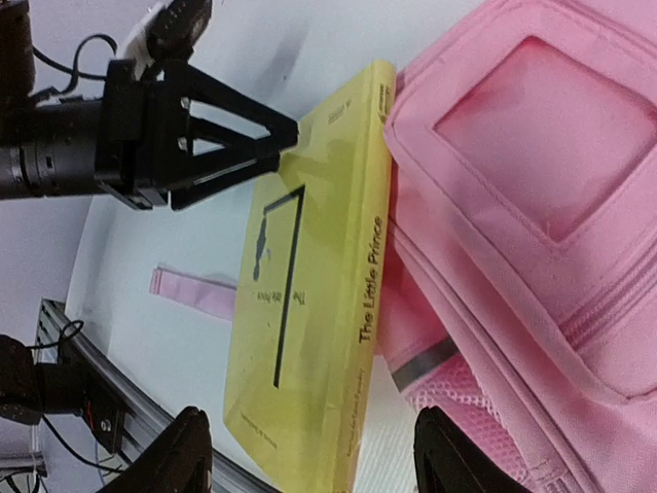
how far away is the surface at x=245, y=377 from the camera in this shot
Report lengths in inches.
Along the camera's viewing axis, the surface at x=245, y=377 is 8.2 inches out.

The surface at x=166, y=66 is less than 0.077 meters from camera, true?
No.

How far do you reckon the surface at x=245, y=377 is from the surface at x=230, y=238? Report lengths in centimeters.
As the crow flies, the surface at x=245, y=377 to the surface at x=230, y=238 is 12.1 centimeters.

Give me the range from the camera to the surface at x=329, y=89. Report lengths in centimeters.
The distance from the camera to the surface at x=329, y=89 is 27.2 centimeters.

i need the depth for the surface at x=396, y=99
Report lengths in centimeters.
The surface at x=396, y=99 is at a depth of 15.8 centimeters.

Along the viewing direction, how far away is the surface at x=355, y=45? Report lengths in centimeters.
The surface at x=355, y=45 is at a depth of 27.2 centimeters.

